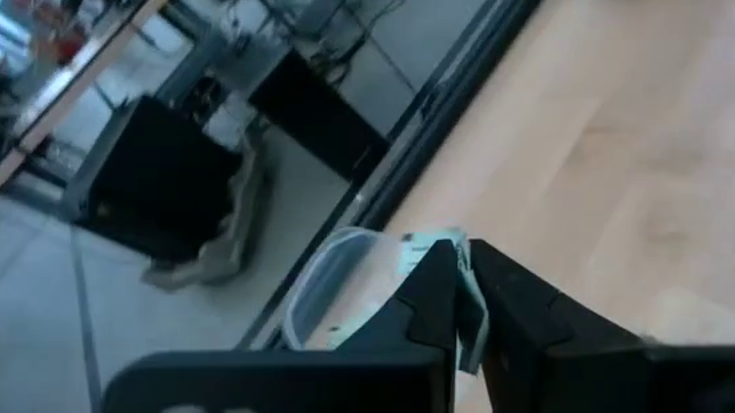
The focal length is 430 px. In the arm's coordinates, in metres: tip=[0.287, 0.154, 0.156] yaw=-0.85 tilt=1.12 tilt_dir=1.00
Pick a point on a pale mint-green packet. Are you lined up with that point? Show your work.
Pale mint-green packet: pixel (468, 320)
Where the gripper would land if lowered vertically: (597, 397)
Gap right in the image ~ 0.005 m, ignoring height (the point only appears left of the landing spot because of the viewpoint)
Gap up in the image ~ -0.022 m, ignoring height (the point only appears above the landing spot because of the viewpoint)
Image right, in the arm's axes = (cos(yaw), sin(yaw)) = (cos(-0.85), sin(-0.85)) = (0.660, -0.751)
Image up, in the arm's axes = (-sin(yaw), cos(yaw)) = (0.751, 0.660)
Move = gap right * image right + gap up * image up = 0.005 * (0.660, -0.751) + (-0.022) * (0.751, 0.660) = (-0.013, -0.018) m
Goal = tip + move = (0.287, 0.154) + (-0.013, -0.018) = (0.274, 0.136) m
Distance to move = sqrt((-0.013)**2 + (-0.018)**2) = 0.022 m
Lined up (within 0.02 m)? 0.022 >= 0.02, so no
